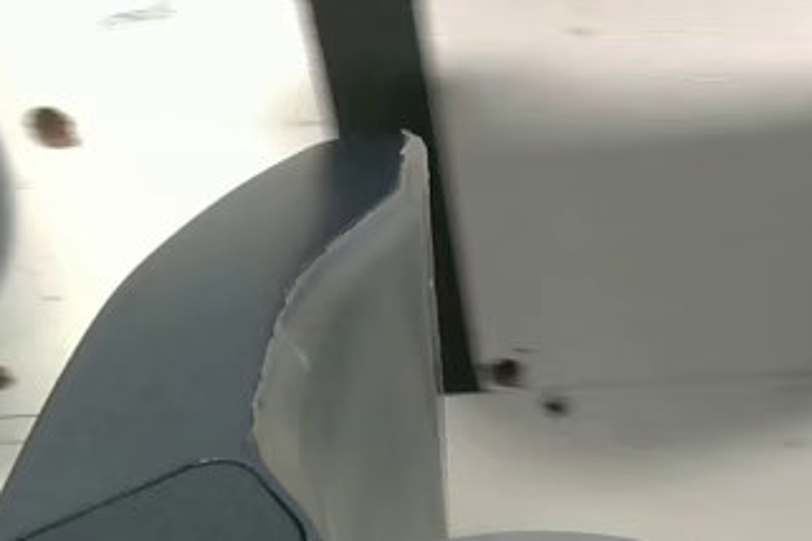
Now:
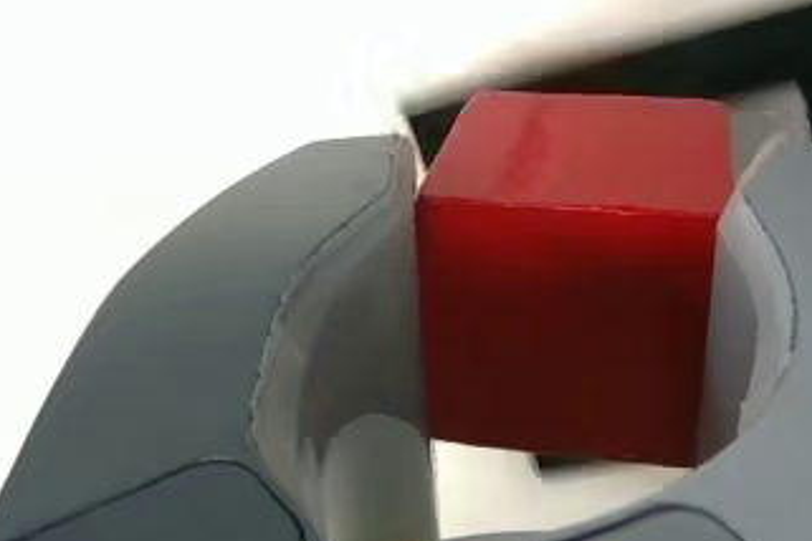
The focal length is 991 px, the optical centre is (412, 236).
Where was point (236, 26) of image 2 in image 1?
out of view
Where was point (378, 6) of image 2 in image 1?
out of view
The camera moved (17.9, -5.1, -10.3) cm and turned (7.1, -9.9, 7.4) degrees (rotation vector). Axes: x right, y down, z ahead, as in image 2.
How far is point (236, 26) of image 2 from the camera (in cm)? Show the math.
In image 1: out of view, so can't triangulate
Depth ≈ 20.9 cm
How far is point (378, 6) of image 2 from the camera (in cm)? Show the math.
In image 1: out of view, so can't triangulate
Depth ≈ 20.2 cm
